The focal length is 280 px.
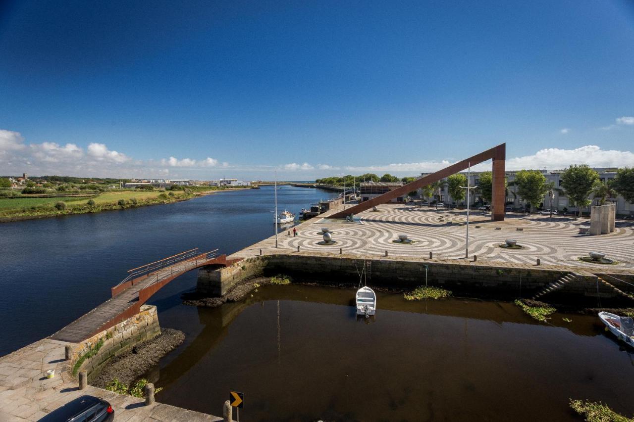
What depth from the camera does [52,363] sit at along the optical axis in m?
12.7

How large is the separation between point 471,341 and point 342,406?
35.4 feet

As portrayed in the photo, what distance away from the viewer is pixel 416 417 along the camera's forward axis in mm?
12758

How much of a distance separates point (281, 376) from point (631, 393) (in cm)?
1786

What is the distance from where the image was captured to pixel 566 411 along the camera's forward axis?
13055 millimetres

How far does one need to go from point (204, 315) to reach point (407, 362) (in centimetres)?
1586

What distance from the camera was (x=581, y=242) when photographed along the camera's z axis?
34.4 metres

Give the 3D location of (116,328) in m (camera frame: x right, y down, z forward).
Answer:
(-11.57, 6.78, 16.16)

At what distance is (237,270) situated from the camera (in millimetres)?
27703

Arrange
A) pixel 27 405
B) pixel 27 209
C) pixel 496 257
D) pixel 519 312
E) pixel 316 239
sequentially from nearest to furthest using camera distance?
pixel 27 405
pixel 519 312
pixel 496 257
pixel 316 239
pixel 27 209

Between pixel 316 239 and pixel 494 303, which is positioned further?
pixel 316 239

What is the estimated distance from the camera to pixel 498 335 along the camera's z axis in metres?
19.7

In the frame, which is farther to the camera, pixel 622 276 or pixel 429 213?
pixel 429 213

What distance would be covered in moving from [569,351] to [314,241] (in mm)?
26181

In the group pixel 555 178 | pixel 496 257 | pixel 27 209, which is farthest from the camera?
pixel 27 209

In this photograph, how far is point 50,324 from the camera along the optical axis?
21.3m

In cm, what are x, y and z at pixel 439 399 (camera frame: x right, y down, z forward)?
(602, 927, 1375)

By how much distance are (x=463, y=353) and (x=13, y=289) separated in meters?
41.1

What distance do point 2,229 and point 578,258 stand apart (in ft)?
328

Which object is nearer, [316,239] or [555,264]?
[555,264]

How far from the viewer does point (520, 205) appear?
224 feet

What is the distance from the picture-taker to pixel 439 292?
86.2ft

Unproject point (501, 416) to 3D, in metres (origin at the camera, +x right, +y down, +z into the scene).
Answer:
(8.44, 9.41, 12.77)
